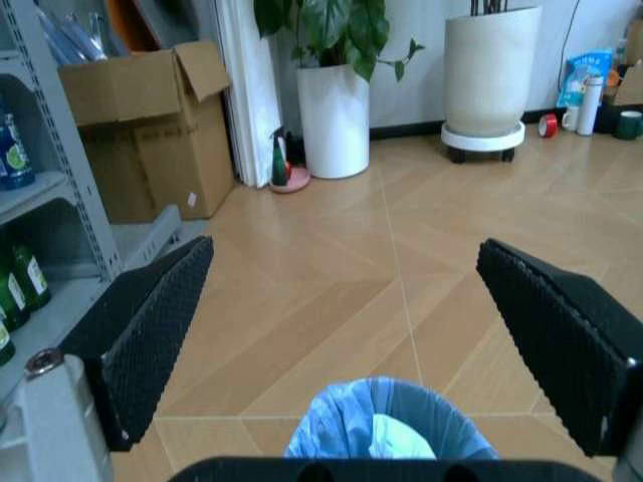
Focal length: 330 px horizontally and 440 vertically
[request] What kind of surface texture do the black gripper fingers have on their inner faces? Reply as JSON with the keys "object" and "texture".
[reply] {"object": "gripper fingers", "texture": "bumpy"}
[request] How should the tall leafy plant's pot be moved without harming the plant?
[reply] Hold the pot low on its sides and keep it upright, without pulling on the leaves.
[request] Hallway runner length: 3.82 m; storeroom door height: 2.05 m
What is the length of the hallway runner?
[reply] 3.82 m
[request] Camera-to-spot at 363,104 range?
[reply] 5.2 feet
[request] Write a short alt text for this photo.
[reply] A robot gripper's view of a room with a wood-look floor, potted plants, a shelf of bottles and a bin with a blue liner.
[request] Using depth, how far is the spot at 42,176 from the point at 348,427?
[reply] 3.1 feet
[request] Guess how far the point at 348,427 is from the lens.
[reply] 1.3 feet
